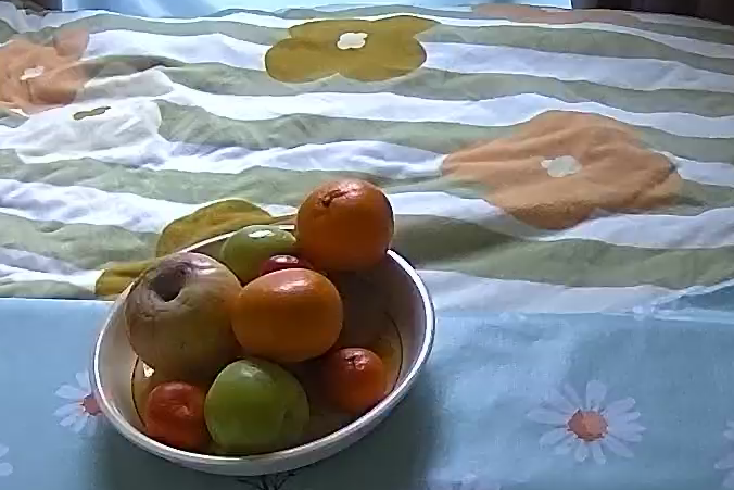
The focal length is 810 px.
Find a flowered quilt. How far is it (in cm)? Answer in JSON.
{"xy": [570, 163], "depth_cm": 98.5}
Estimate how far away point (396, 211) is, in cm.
88.1
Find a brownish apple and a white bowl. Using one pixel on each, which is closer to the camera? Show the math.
Brownish apple: pixel (185, 315), depth ≈ 41.8 cm
White bowl: pixel (418, 331), depth ≈ 46.1 cm
Depths: 41.8 < 46.1
Closer: brownish apple
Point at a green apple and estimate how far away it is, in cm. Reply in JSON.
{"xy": [257, 407], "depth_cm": 38.6}
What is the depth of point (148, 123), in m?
1.09
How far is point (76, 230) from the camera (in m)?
0.92
